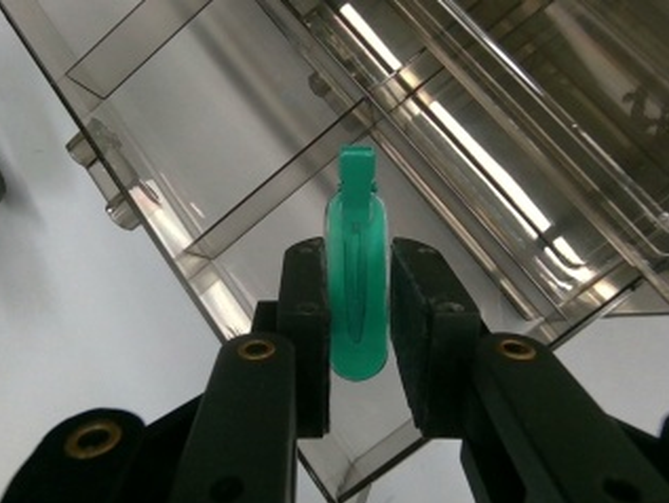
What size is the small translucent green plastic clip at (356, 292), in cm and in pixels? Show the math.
Actual size ≈ 4.9 cm
Endpoints: (356, 146), (356, 379)
Size in the image = 379 - 146 = 233 px
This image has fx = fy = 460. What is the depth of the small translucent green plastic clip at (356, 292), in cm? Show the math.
Distance from the camera = focal length · actual size / size in the image = 460 · 4.9 / 233 = 9.7 cm
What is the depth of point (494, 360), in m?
0.069
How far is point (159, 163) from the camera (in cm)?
22.5
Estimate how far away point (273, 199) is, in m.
0.131
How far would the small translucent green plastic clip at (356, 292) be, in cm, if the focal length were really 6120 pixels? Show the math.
Distance from the camera = focal length · actual size / size in the image = 6120 · 4.9 / 233 = 128.7 cm
